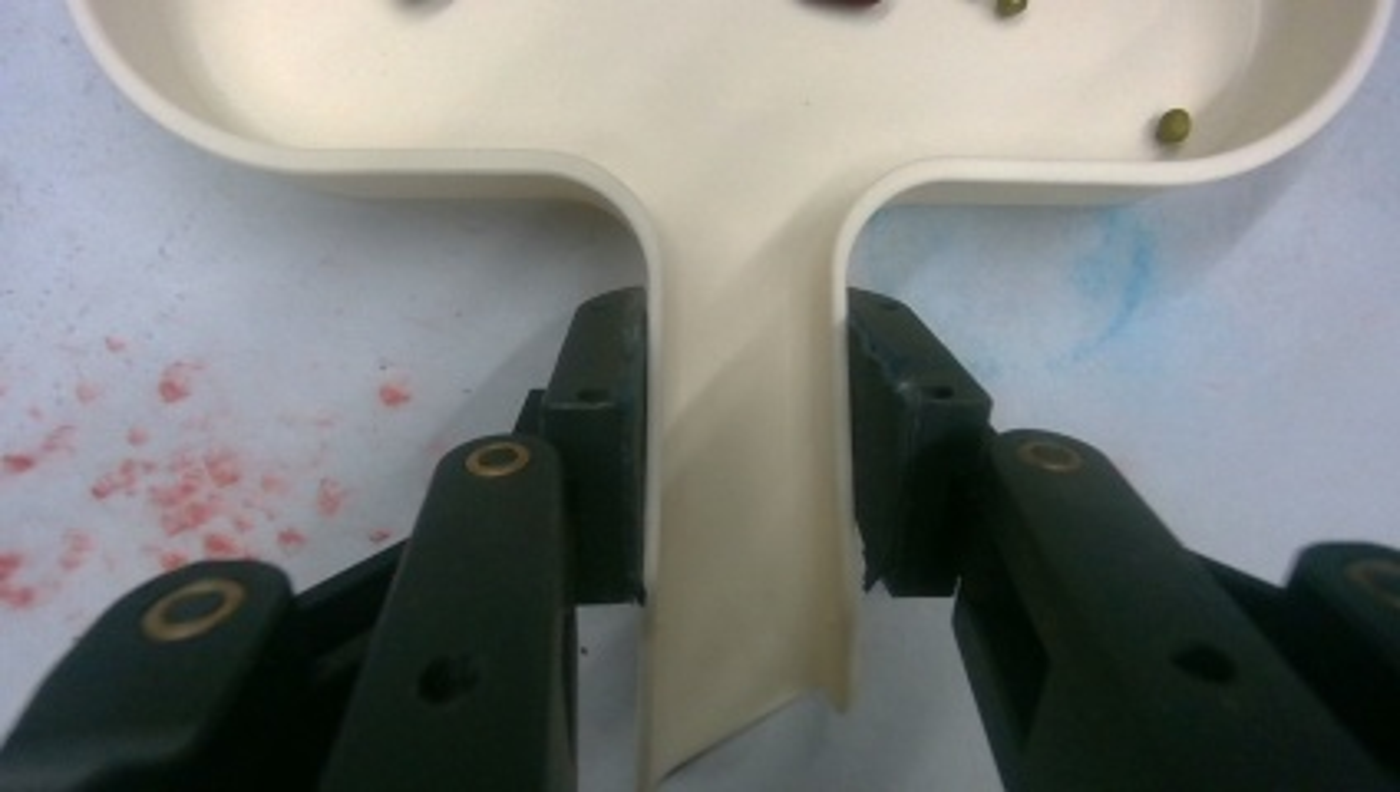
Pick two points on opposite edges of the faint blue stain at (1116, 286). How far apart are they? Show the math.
Real size ≈ 1.3 cm
Endpoints: (1070, 283), (1149, 289)
Apparent size = √((1149 - 1070)² + (289 - 283)²) = 79 px
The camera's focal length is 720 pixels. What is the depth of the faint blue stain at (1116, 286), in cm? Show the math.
Depth = focal length · real size / apparent size = 720 · 1.3 / 79 = 11.8 cm
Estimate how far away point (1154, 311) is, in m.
0.113
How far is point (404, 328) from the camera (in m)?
0.109
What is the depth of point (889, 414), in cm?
7.8
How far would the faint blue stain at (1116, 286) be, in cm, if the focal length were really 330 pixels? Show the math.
Depth = focal length · real size / apparent size = 330 · 1.3 / 79 = 5.4 cm
